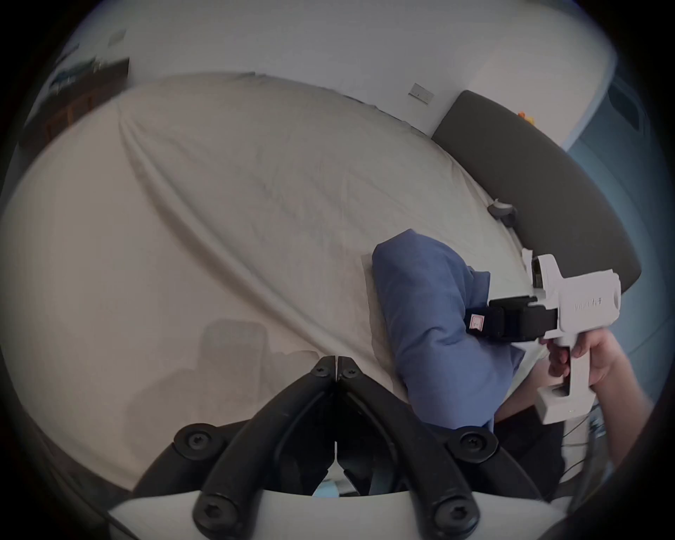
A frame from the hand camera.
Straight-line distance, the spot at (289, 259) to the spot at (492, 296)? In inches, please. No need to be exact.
14 in

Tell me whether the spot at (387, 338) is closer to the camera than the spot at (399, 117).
Yes

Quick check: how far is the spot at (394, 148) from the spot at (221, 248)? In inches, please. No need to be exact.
22 in

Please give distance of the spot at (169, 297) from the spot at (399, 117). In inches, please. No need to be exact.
61 in

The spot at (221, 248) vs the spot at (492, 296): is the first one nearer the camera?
Yes

